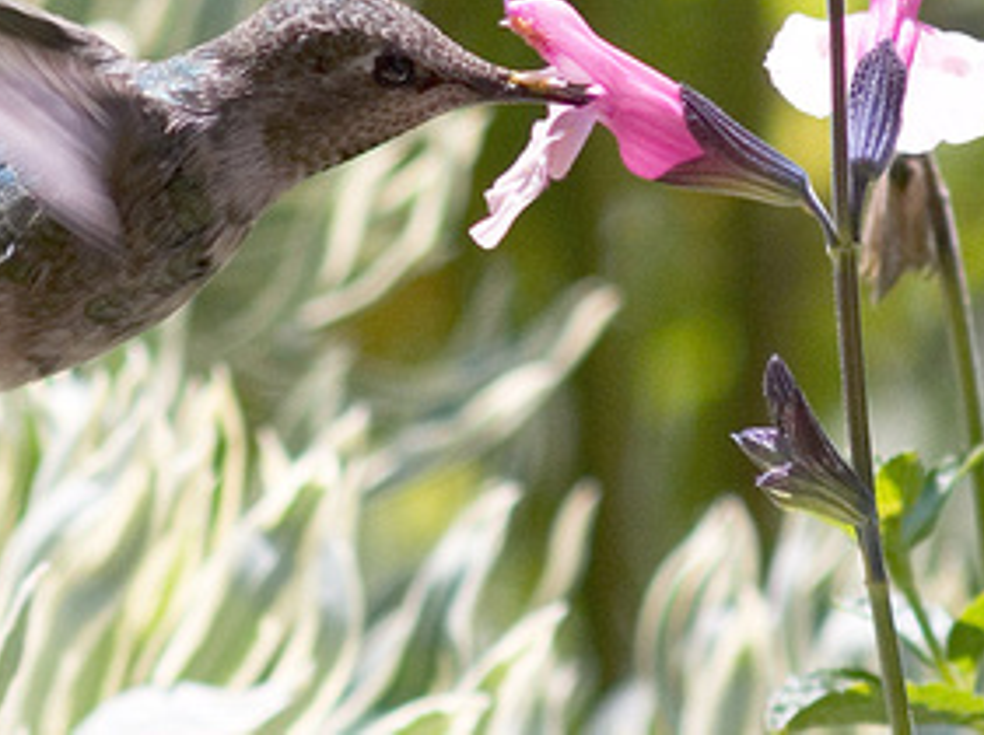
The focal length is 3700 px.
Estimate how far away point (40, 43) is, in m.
0.35
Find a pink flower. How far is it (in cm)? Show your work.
Pixel: (635, 120)
Edge pixels: (506, 22), (814, 194)
Apparent size = sqrt((814 - 506)^2 + (194 - 22)^2) = 353 px
Real size: about 3.1 cm
Depth = focal length * real size / apparent size = 3700 * 3.1 / 353 = 32.5 cm
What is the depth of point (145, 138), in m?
0.36
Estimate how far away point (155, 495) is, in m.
0.45
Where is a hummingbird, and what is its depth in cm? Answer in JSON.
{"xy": [61, 187], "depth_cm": 35.0}
